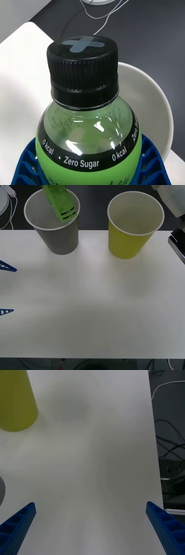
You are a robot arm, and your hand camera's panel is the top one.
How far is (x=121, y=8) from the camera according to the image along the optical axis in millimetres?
1460

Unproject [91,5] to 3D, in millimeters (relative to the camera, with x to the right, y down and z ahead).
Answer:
(-6, -920, 1540)

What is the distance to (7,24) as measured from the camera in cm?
146.1

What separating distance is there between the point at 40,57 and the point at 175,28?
1254 mm

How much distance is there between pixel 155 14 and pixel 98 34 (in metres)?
0.566

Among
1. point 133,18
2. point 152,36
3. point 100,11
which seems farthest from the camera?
point 100,11

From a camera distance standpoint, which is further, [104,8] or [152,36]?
[104,8]

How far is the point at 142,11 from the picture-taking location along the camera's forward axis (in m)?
1.408

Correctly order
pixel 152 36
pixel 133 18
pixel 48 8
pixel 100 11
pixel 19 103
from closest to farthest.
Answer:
pixel 19 103 < pixel 152 36 < pixel 133 18 < pixel 100 11 < pixel 48 8

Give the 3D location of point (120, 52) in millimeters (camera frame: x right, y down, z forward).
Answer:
(247, -354, 1324)

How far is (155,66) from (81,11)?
95.4 cm

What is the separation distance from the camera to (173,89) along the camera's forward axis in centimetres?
115.8

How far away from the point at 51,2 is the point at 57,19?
0.972ft

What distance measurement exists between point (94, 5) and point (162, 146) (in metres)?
1.638

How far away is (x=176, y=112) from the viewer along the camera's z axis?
110.9 cm

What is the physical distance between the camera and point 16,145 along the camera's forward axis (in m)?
0.507

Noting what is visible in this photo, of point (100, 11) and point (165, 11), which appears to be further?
point (100, 11)

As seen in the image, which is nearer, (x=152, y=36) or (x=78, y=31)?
(x=152, y=36)

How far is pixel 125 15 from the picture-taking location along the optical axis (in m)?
1.428

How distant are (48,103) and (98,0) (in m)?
1.400

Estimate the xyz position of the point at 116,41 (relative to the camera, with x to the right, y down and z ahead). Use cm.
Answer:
(22.5, -47.3, 136.4)

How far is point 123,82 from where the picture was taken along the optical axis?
331mm

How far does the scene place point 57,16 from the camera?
5.190 feet
